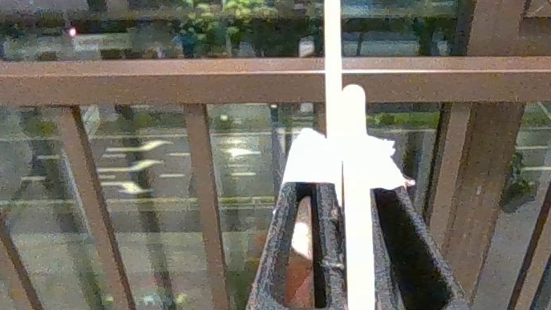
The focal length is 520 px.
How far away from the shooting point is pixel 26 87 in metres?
0.434

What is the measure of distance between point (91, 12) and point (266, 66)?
16.5 cm

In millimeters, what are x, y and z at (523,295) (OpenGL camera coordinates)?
(305, -172, -620)

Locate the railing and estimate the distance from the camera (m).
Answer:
[18,79], 0.429 m

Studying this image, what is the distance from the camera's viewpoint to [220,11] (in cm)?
45.4

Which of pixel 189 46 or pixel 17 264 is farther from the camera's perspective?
pixel 17 264

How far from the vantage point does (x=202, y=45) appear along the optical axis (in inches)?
18.61

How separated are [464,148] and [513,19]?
13.4 centimetres

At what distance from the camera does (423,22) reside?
0.458 metres

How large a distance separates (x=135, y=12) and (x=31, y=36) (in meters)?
0.098

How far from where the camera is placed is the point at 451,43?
466mm

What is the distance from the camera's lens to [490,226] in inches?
22.64

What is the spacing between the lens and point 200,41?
471mm

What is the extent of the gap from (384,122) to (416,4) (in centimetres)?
11.6

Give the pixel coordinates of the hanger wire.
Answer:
(357, 239)

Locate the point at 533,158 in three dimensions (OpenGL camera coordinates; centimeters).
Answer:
(26.2, -0.3, -51.5)

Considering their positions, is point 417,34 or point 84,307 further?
point 84,307

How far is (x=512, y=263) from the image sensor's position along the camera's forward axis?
0.615 m
